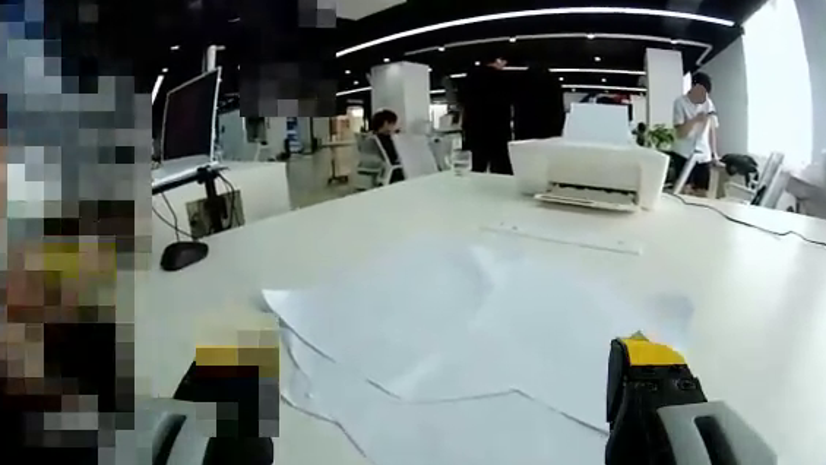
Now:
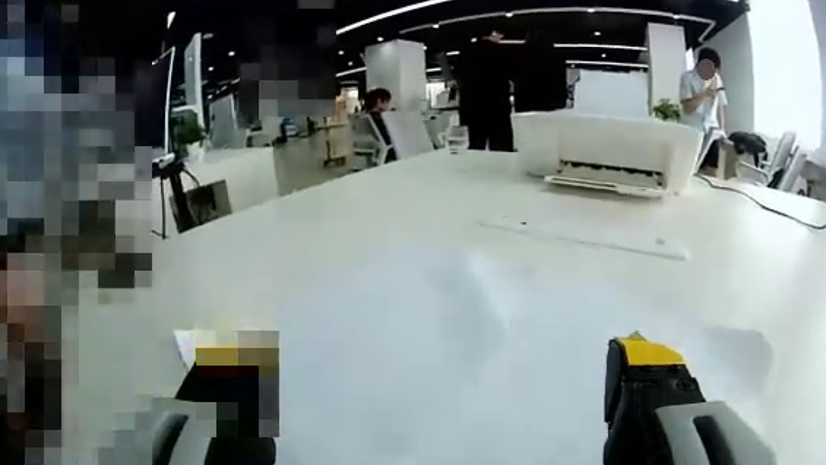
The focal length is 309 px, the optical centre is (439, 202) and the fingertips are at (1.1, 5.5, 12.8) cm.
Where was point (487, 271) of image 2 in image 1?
[484, 270]
